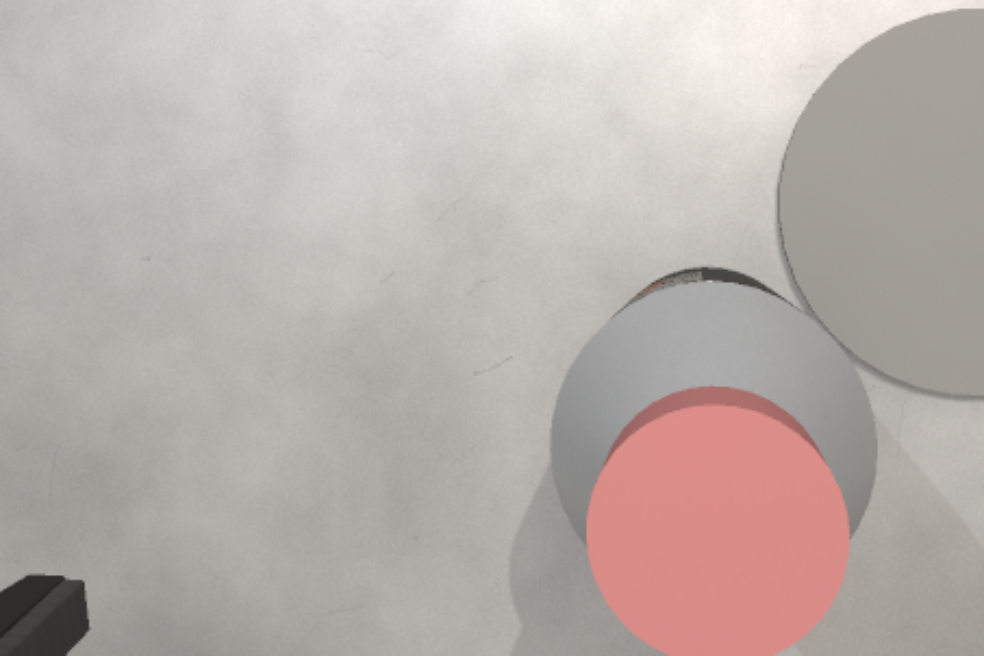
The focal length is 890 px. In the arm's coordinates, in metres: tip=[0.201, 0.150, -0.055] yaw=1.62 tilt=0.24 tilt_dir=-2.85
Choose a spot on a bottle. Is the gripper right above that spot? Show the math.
Bottle: at (715, 465)
Going straight down, the gripper lands at: (634, 588)
Error right in the picture: about 0.009 m
Error up in the picture: about 0.015 m
Picture right, in the arm's axes = (cos(yaw), sin(yaw)) = (cos(1.62), sin(1.62)) = (-0.049, 0.999)
Picture up, in the arm's axes = (-sin(yaw), cos(yaw)) = (-0.999, -0.049)
Move = error right * picture right + error up * picture up = 0.009 * (-0.049, 0.999) + 0.015 * (-0.999, -0.049) = (-0.015, 0.008) m
Goal = tip + move = (0.201, 0.150) + (-0.015, 0.008) = (0.186, 0.158) m
Distance to move = sqrt((-0.015)^2 + 0.008^2) = 0.017 m
Lined up (within 0.02 m)? 0.017 < 0.02, so yes
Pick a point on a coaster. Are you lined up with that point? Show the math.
Coaster: at (978, 200)
Going straight down, the gripper lands at: (634, 588)
Error right in the picture: about 0.077 m
Error up in the picture: about 0.053 m
Picture right, in the arm's axes = (cos(yaw), sin(yaw)) = (cos(1.62), sin(1.62)) = (-0.049, 0.999)
Picture up, in the arm's axes = (-sin(yaw), cos(yaw)) = (-0.999, -0.049)
Move = error right * picture right + error up * picture up = 0.077 * (-0.049, 0.999) + 0.053 * (-0.999, -0.049) = (-0.057, 0.074) m
Goal = tip + move = (0.201, 0.150) + (-0.057, 0.074) = (0.144, 0.224) m
Distance to move = sqrt((-0.057)^2 + 0.074^2) = 0.093 m
Lined up (within 0.02 m)? 0.093 >= 0.02, so no
